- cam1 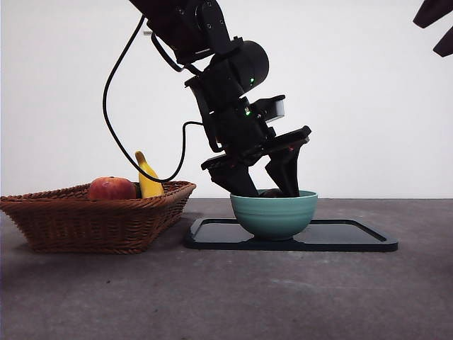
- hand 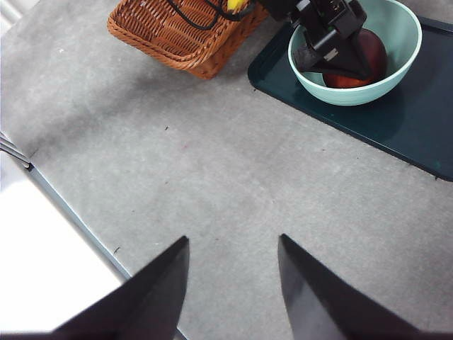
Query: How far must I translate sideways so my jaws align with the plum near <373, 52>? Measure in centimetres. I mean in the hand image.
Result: Something like 13.1 centimetres right.
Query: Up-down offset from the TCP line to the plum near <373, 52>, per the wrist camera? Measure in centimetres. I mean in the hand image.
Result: Should be 6.5 centimetres up.
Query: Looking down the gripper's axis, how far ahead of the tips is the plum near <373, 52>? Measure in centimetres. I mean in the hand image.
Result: The plum near <373, 52> is 21.3 centimetres ahead.
